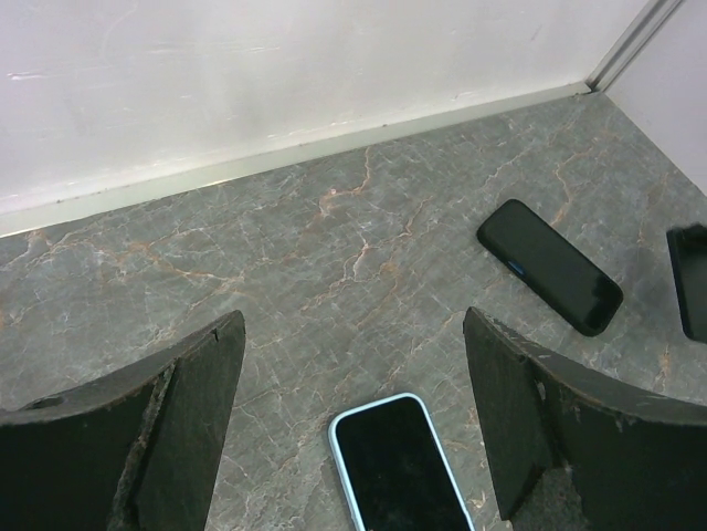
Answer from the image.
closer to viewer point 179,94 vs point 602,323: point 179,94
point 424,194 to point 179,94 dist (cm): 24.3
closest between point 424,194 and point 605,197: point 424,194
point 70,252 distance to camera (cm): 32.8
